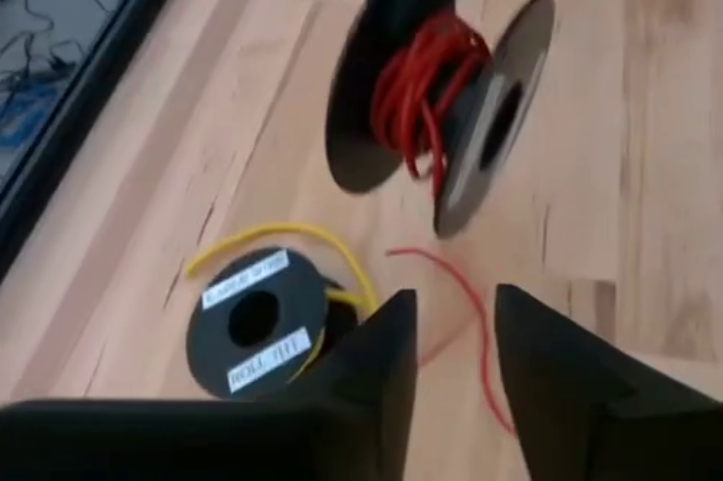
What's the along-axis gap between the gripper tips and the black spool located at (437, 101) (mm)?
20 mm
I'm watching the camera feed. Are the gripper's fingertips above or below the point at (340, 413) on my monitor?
Above
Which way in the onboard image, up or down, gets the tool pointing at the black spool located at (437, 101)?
Up
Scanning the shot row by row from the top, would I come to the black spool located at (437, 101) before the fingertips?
Yes
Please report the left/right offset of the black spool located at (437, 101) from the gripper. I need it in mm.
6 mm to the left
